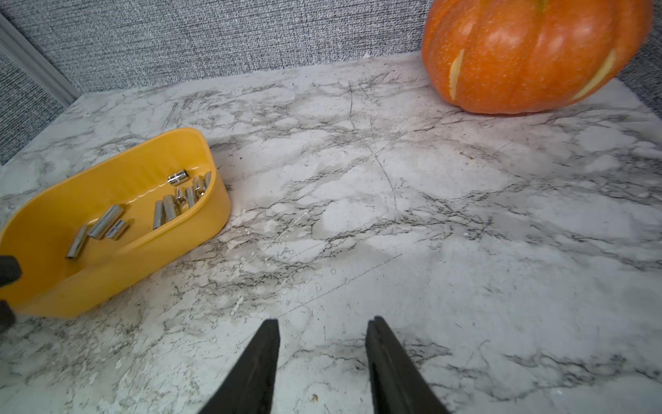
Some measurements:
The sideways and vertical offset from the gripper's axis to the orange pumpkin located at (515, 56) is 8.0in to the right and 4.2in up.
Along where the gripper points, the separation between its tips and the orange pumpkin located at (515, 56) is 8.7in.
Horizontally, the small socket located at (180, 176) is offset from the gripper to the left.
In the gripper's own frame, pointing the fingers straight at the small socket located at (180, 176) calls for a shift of 8.6in to the left and 1.5in down.
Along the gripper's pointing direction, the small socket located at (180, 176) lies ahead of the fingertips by 10.5in.
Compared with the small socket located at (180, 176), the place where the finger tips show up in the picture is lower.
